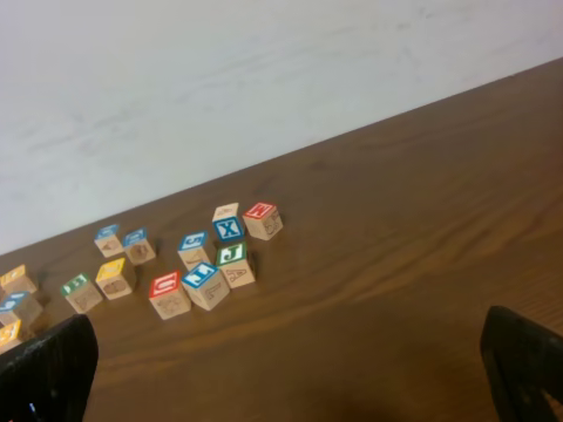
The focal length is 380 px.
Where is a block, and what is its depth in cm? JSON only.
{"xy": [205, 285], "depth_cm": 35.4}
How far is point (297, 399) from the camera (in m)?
0.262
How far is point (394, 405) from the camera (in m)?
0.239
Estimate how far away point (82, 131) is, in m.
0.558
